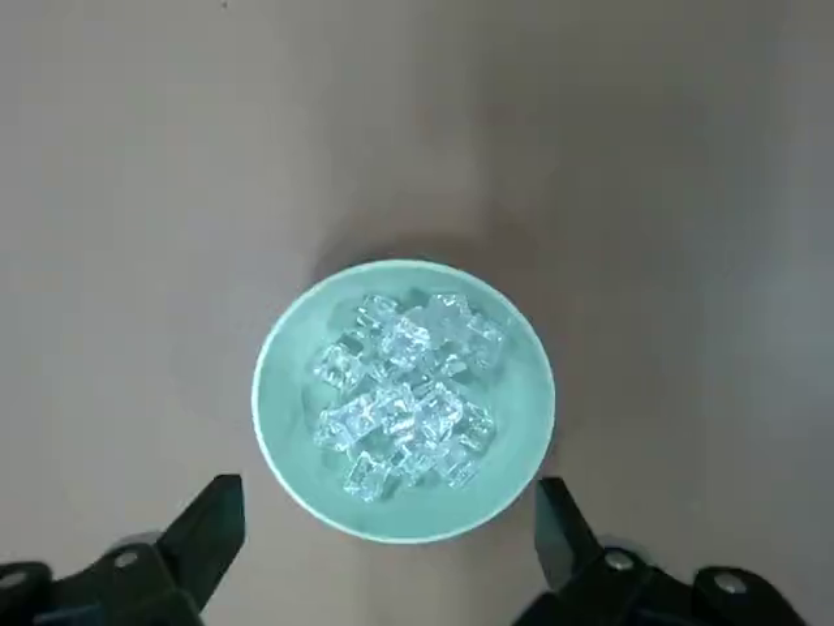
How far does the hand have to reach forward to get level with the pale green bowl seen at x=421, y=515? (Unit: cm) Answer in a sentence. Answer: Only counting the approach direction, the pale green bowl seen at x=421, y=515 is forward of the fingertip plane by 9.2 centimetres.
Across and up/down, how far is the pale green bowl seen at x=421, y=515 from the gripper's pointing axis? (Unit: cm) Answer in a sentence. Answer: To center the pale green bowl seen at x=421, y=515 on the tool axis, the gripper moves 0.8 centimetres right and 6.0 centimetres down.
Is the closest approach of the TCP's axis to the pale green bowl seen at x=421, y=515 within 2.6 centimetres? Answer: No.
